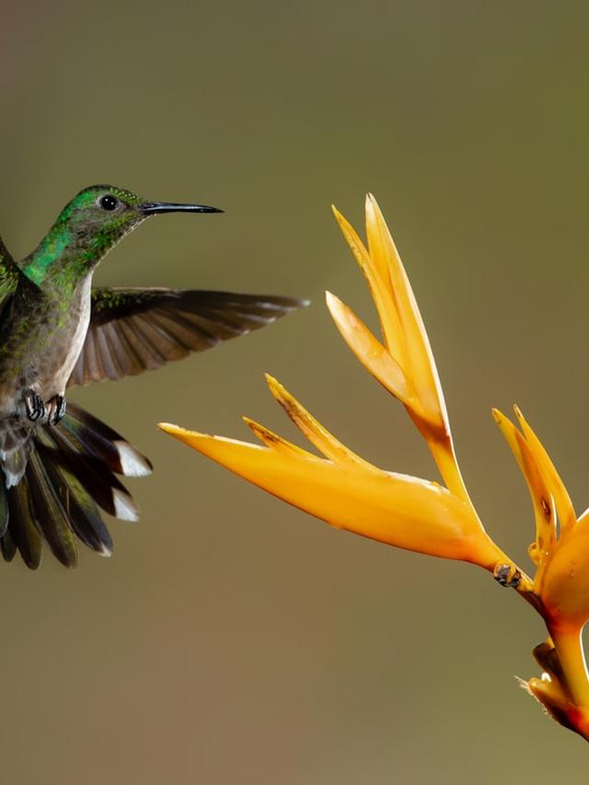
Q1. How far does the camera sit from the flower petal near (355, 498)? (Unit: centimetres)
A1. Roughly 32.3 cm from the viewpoint.

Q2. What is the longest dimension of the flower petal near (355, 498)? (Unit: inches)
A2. Probably 3.1 in.

